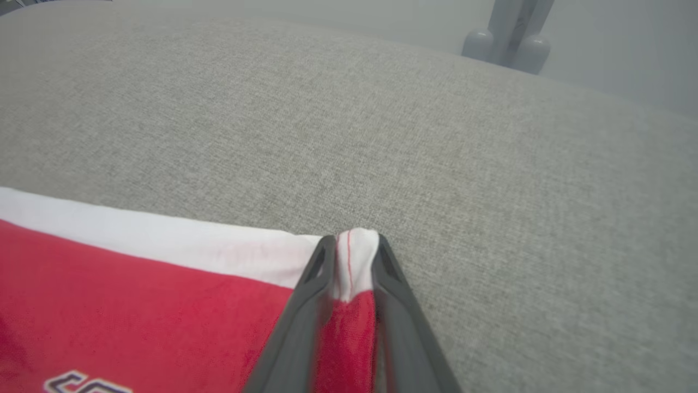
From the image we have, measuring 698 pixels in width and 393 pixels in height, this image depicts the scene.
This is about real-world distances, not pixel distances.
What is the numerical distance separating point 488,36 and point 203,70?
0.38 m

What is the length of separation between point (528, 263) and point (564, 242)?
0.02 metres

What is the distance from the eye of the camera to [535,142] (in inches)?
4.93

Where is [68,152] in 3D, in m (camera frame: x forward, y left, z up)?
(0.153, 0.167, 0.039)

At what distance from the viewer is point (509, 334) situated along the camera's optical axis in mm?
85

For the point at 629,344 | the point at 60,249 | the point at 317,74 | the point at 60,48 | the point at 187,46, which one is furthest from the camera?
the point at 60,48

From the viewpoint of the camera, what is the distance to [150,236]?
0.368 ft

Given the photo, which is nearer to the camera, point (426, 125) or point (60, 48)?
point (426, 125)

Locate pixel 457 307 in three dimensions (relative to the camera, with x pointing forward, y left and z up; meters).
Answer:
(0.090, -0.037, -0.030)

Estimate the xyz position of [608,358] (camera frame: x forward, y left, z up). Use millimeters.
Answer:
(78, -80, -43)

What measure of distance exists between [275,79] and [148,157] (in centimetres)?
8.7

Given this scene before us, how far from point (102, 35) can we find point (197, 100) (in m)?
0.20

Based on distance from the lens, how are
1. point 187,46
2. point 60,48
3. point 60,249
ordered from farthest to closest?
point 60,48, point 187,46, point 60,249

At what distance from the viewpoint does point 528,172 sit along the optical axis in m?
0.12

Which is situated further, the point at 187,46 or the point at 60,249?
the point at 187,46

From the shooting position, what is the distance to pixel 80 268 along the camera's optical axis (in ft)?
0.34

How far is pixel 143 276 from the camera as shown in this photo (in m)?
0.10

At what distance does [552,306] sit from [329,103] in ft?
0.45

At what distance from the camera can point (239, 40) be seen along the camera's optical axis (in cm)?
20.7

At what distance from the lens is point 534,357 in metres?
0.08

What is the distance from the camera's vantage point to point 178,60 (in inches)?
7.76

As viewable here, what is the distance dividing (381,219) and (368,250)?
2.3 centimetres

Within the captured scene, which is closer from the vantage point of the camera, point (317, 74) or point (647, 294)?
point (647, 294)
